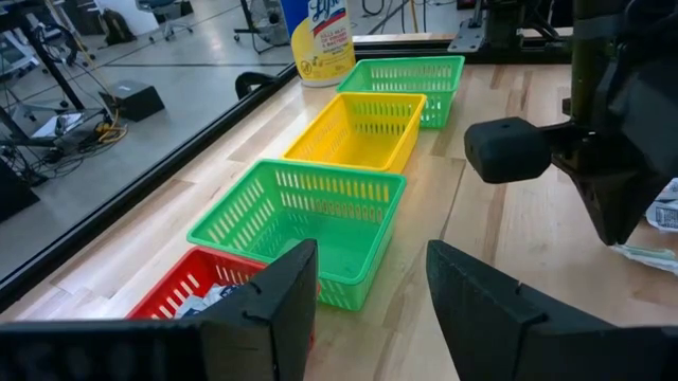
Q1. What is the distance between the camera and the yellow bin near [361, 135] (centimeters)? Reply in plain English.
A1. Along the camera's viewing axis, the yellow bin near [361, 135] is 44.6 centimetres out.

